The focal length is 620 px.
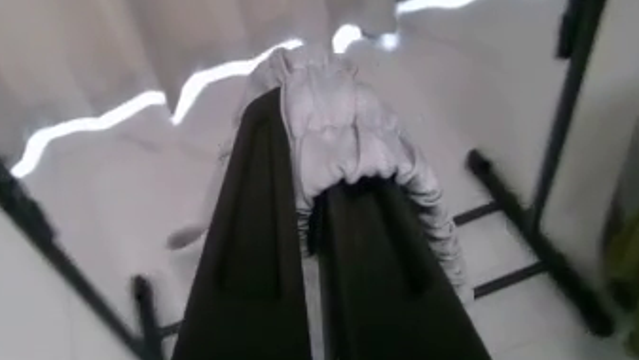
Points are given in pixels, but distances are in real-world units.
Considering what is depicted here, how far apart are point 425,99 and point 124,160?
0.708 m

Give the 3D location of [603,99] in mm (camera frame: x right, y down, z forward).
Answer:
(605, -177, 1385)

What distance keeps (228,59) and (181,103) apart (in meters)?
0.161

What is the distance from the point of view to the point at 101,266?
4.043 feet

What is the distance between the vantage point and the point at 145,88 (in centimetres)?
143.6

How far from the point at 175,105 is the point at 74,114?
0.247 metres

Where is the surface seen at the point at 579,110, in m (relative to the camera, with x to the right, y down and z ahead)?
(0.549, -0.151, 1.375)

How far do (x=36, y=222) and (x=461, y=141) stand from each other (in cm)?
92.0

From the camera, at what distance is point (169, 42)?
1.375m

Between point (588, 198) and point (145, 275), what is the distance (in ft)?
2.853

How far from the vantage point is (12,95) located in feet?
4.319

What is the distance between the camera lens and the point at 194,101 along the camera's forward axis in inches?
58.62

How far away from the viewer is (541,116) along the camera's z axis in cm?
136.7

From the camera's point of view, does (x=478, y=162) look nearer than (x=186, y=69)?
Yes

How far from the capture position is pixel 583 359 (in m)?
1.068

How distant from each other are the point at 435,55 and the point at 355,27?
0.671 feet

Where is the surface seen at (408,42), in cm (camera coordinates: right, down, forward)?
(22.0, -34.4, 154.4)

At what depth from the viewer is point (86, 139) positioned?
4.748ft

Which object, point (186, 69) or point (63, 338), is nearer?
point (63, 338)

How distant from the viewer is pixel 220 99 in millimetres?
1487
